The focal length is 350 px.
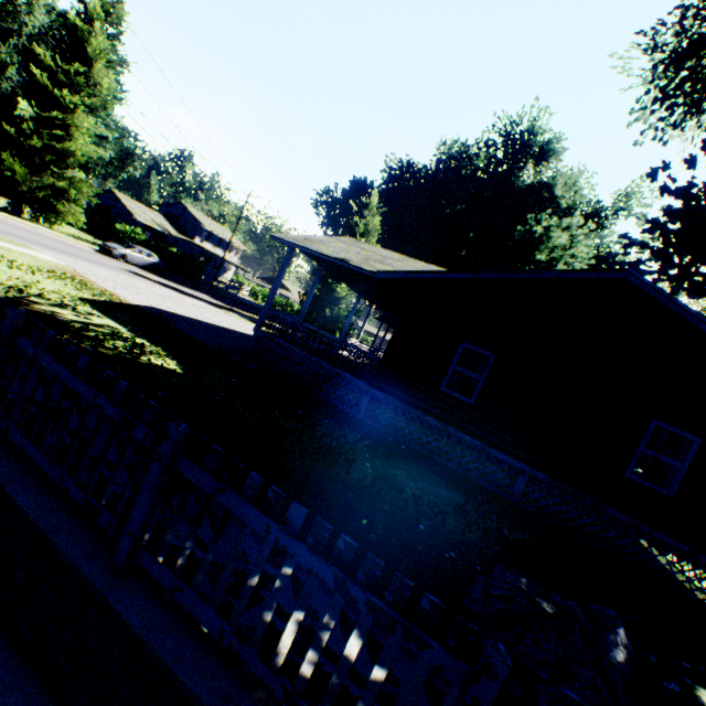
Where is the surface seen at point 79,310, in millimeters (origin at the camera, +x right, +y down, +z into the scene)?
(-7456, -1160, 9641)

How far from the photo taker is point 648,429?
8836 millimetres

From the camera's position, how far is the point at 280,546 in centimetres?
234

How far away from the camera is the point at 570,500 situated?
936 centimetres

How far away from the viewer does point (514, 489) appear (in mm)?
9750

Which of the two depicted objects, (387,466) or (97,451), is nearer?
(97,451)

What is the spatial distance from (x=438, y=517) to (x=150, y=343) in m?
8.30

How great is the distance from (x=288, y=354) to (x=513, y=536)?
8.71 meters

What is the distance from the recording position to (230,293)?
53.0m

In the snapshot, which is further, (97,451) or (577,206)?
(577,206)

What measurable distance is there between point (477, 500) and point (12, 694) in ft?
26.9

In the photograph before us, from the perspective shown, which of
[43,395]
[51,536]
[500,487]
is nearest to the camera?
[51,536]

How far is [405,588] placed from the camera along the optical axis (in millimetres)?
2076

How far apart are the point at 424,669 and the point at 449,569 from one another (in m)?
1.20

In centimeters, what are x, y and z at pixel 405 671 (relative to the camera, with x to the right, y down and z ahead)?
(30, 183, 203)

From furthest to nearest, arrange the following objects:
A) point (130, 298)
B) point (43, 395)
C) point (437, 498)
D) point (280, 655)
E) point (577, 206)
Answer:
point (577, 206), point (130, 298), point (437, 498), point (280, 655), point (43, 395)

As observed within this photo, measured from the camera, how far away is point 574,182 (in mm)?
54344

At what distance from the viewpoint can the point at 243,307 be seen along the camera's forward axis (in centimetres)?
3784

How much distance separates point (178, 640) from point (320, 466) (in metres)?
4.11

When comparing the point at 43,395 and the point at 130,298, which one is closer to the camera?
the point at 43,395

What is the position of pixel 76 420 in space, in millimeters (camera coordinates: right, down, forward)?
(-2509, 616, 3205)

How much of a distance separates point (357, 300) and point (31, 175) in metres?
28.1

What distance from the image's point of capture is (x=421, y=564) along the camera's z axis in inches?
206
